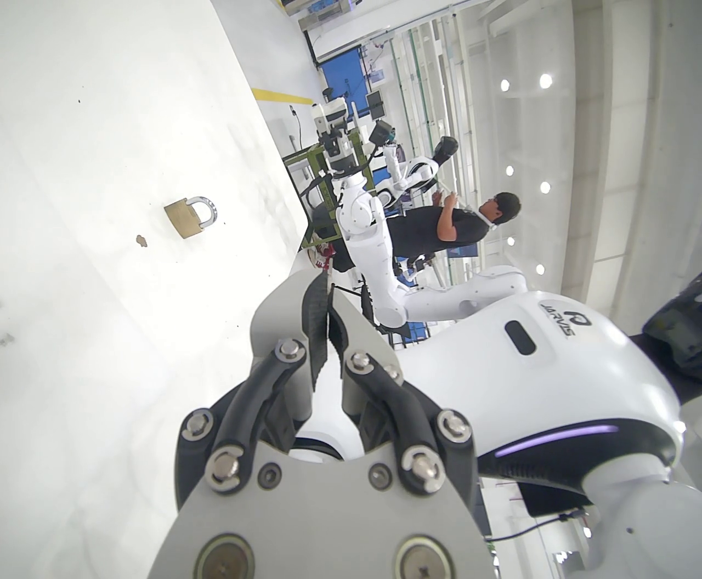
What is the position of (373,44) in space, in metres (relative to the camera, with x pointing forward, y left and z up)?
(4.498, -0.728, 4.473)

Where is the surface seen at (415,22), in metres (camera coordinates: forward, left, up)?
(3.990, -1.363, 4.428)

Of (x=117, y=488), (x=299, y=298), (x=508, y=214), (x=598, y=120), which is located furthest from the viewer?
(x=598, y=120)

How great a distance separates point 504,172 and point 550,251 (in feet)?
5.929

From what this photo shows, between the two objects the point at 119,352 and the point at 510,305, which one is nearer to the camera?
the point at 119,352

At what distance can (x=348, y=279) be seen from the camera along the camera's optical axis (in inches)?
146.47

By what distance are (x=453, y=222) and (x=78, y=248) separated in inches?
63.48

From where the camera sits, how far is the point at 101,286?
232 millimetres

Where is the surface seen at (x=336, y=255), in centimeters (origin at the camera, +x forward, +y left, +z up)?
(264.6, -3.4, 36.6)

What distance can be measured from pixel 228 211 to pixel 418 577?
0.496 meters

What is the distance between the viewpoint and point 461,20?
409.1 cm

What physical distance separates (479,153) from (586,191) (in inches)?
77.79

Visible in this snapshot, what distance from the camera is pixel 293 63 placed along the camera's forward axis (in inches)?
142.65

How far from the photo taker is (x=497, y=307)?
0.455 m

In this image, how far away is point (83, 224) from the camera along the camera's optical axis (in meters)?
0.228

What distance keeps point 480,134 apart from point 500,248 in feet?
7.686

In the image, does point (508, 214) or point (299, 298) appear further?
point (508, 214)

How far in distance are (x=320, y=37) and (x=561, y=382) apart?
610.3cm

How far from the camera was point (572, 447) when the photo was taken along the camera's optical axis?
0.296 meters

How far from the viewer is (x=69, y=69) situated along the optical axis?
0.230m

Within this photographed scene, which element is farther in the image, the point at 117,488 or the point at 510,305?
the point at 510,305

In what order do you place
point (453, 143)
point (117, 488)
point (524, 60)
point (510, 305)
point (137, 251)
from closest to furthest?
point (117, 488)
point (137, 251)
point (510, 305)
point (453, 143)
point (524, 60)

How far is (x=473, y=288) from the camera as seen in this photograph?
0.610 meters
